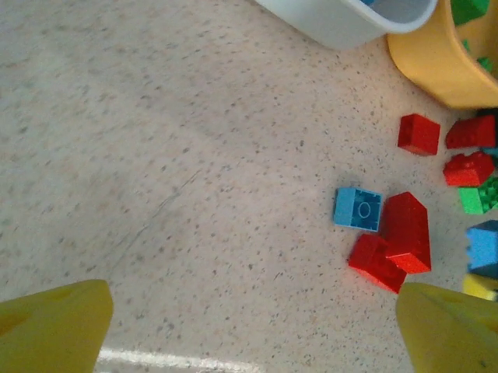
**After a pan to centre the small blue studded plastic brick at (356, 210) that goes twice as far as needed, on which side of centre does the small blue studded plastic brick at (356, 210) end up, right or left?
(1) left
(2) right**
(1)

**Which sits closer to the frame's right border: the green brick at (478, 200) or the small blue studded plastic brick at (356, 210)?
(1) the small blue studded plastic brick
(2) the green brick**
(2)

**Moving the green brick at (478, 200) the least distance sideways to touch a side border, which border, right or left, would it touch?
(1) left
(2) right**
(2)

